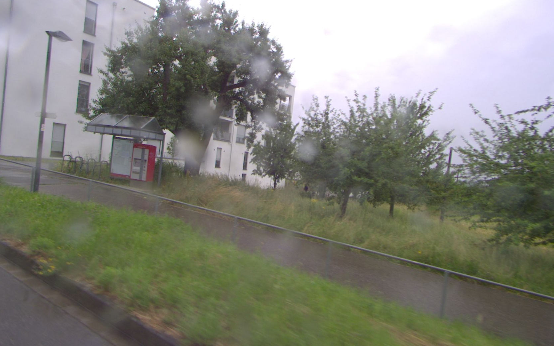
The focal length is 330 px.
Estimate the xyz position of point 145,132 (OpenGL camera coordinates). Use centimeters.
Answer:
(-542, 162, -1339)

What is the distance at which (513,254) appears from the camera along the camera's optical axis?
11.7m

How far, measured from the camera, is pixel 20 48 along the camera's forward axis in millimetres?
21465

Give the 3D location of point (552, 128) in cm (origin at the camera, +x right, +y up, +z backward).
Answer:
(983, 152, -1195)

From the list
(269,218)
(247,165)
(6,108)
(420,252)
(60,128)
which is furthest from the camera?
(247,165)

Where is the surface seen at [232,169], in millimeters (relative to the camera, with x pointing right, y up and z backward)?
(-5814, 384, -42731)

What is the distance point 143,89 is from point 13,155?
14472 millimetres

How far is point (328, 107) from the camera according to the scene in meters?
16.0

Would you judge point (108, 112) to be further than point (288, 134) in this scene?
No

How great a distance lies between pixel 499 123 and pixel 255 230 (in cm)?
970

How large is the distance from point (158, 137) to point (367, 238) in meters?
9.55

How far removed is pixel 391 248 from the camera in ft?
34.4

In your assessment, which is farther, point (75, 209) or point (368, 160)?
point (368, 160)

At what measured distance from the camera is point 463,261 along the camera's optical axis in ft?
32.7

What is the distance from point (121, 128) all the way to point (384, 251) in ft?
36.0

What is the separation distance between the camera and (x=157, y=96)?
49.9 ft

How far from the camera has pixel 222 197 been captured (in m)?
12.5

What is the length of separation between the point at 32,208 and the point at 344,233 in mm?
8562

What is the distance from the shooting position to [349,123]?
16591mm

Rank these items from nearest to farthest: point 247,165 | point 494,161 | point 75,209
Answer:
point 75,209 → point 494,161 → point 247,165

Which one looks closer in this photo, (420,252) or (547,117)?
(420,252)

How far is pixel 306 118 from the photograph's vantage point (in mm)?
14651

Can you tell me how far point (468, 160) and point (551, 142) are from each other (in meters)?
2.52
